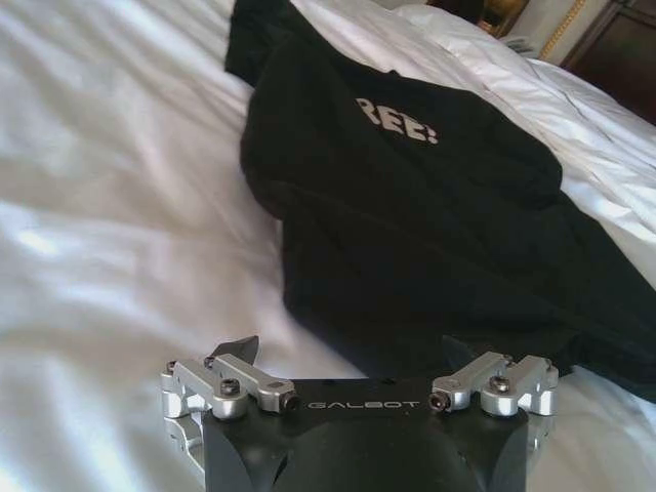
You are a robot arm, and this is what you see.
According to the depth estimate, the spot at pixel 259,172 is 316 mm from the camera.
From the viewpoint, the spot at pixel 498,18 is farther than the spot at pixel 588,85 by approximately 523 mm.
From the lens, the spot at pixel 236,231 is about 271 mm away.
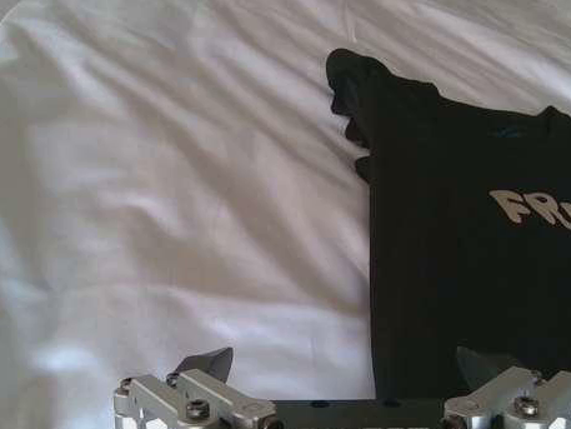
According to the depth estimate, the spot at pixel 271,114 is 459 mm from the camera.
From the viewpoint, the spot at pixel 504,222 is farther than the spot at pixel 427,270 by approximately 77 mm.
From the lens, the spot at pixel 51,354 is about 233 mm away.
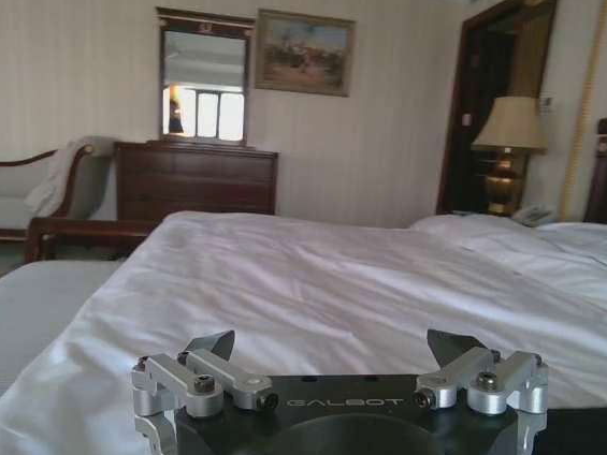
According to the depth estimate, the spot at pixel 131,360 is 555 mm from the camera.
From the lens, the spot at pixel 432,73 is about 3730 mm away.
